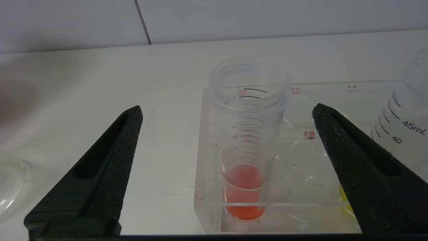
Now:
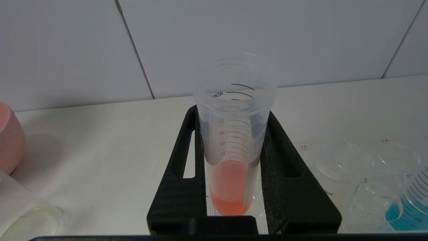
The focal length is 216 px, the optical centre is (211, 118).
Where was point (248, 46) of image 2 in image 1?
out of view
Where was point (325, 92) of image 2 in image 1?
[358, 44]
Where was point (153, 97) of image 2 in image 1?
[149, 43]
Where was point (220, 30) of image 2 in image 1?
out of view
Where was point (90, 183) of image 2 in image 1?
[67, 136]
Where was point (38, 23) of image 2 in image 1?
out of view
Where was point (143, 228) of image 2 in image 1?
[130, 189]
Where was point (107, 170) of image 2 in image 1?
[89, 122]
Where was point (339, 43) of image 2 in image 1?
out of view
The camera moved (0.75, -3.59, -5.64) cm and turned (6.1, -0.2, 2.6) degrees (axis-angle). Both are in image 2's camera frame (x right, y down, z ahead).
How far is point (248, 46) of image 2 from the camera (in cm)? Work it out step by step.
In image 1: out of view, so can't triangulate
Depth by eye ≈ 32.7 cm
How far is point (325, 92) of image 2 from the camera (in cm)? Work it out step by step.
In image 1: (358, 44)
Lens distortion: small
Without the rotation = (358, 44) rotated by (-6.1, 0.2, -2.6) degrees = (352, 62)
Parallax in y = 62 - 92 = -30 px
Pixels from centre = 62 - 118 = -56 px
Depth = (focal length × move down - pixels from centre × move ahead) / parallax = (216 × (-3.59) - (-56) × (-5.64)) / (-30) = (-775.44 - 315.84) / (-30) = -1091.28 / (-30) = 36.4 cm
